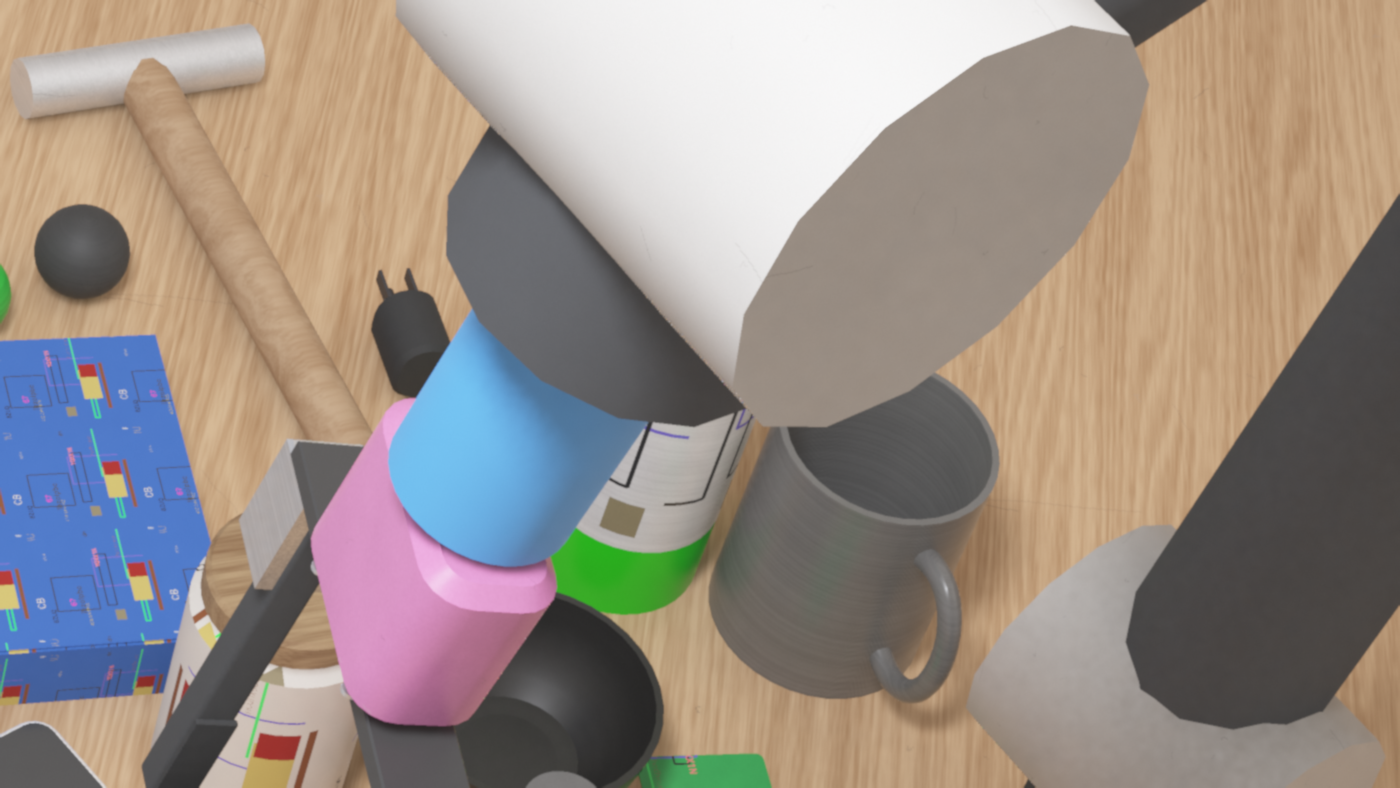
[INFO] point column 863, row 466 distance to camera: 5.2 feet
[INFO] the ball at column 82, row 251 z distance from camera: 5.2 feet
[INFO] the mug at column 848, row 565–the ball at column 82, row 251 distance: 1.1 feet
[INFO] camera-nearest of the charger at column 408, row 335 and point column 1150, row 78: the charger at column 408, row 335
